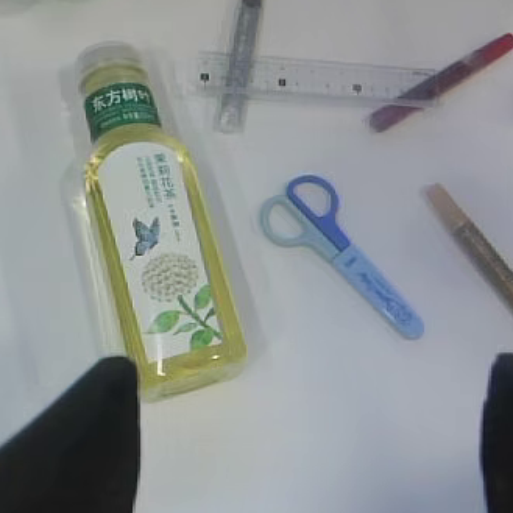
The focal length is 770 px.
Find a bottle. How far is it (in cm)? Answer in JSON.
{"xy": [178, 318], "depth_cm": 37.8}
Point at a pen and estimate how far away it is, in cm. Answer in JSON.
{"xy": [496, 272], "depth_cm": 47.0}
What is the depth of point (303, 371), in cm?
44.0
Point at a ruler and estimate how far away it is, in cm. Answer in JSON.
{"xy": [275, 77], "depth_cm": 50.7}
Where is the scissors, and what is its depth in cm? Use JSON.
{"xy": [320, 233], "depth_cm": 46.7}
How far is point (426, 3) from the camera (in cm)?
55.5
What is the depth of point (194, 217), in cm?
40.3
